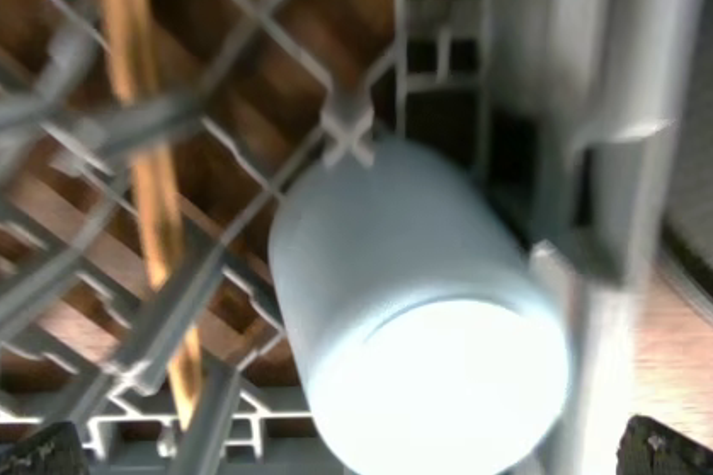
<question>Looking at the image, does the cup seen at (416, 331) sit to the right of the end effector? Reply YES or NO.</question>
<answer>YES</answer>
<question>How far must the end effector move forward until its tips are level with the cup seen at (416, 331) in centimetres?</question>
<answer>2.0</answer>
